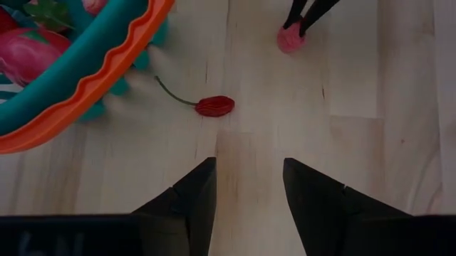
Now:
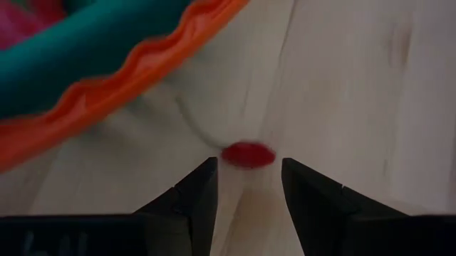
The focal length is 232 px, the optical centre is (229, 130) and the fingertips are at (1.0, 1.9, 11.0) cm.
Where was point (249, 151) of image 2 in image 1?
[216, 103]
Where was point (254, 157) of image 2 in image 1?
[220, 107]
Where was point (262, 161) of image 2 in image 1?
[227, 109]
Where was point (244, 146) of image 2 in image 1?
[210, 100]
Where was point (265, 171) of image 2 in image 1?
[231, 115]
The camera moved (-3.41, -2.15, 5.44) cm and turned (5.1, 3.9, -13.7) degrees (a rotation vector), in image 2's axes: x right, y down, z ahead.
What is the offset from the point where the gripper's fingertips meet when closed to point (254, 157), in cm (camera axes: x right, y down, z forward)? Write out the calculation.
Match in image 1: (220, 107)
Lens distortion: small
With the camera's turn undone = (220, 107) rotated by (-5.1, -3.9, 13.7) degrees = (208, 124)
Parallax in x = 208 − 254 = -46 px
Pixels from centre = 208 − 229 = -21 px
Depth = (focal length × move right − pixels from centre × move ahead) / parallax = (232 × (-3.41) − (-21) × 5.44) / (-46) = (-791.12 − (-114.24)) / (-46) = -676.88 / (-46) = 14.7 cm
Right of the camera = (x − centre x) × depth / focal length = (254 − 229) × 14.7 / 232 = 1.6 cm
Down from the camera = (y − centre y) × depth / focal length = (157 − 130) × 14.7 / 232 = 1.7 cm
From the fingertips = (right, down, depth) − fingertips = (1.6, 1.7, 14.7) − (1.0, 1.9, 11.0) = (0.6, -0.2, 3.7) cm
Would the fingertips close on that exact spot? no
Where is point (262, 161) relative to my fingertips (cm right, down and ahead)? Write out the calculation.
Match in image 1: (227, 109)
Lens distortion: small
With the camera's turn undone = (227, 109) rotated by (-5.1, -3.9, 13.7) degrees = (214, 128)
Parallax in x = 214 − 262 = -48 px
Pixels from centre = 214 − 229 = -15 px
Depth = (focal length × move right − pixels from centre × move ahead) / parallax = (232 × (-3.41) − (-15) × 5.44) / (-48) = (-791.12 − (-81.6)) / (-48) = -709.52 / (-48) = 14.8 cm
Right of the camera = (x − centre x) × depth / focal length = (262 − 229) × 14.8 / 232 = 2.1 cm
Down from the camera = (y − centre y) × depth / focal length = (161 − 130) × 14.8 / 232 = 2.0 cm
From the fingertips = (right, down, depth) − fingertips = (2.1, 2.0, 14.8) − (1.0, 1.9, 11.0) = (1.1, 0.1, 3.8) cm
Would the fingertips close on that exact spot? no
